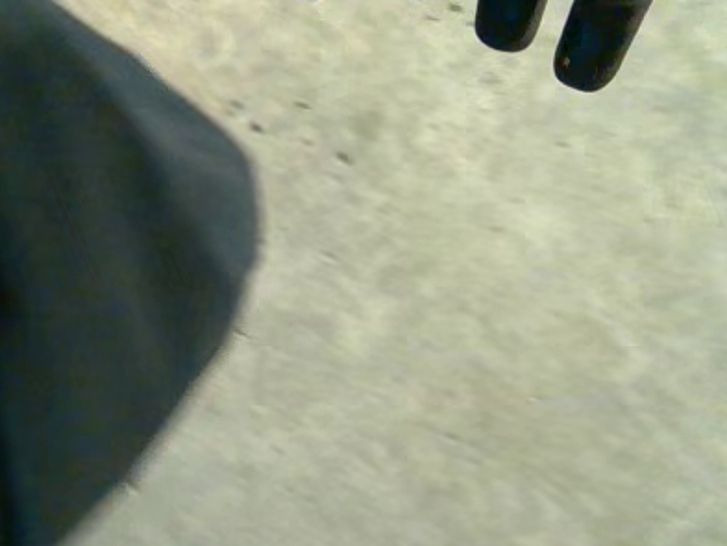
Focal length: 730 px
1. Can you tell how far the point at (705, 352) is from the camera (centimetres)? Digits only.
67.0
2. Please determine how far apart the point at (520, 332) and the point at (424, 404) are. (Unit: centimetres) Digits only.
10.3
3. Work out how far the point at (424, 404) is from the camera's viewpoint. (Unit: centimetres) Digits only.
64.8
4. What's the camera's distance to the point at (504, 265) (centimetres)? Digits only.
62.6
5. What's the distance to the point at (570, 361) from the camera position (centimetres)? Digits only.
65.6
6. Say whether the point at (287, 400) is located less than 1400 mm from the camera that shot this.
Yes
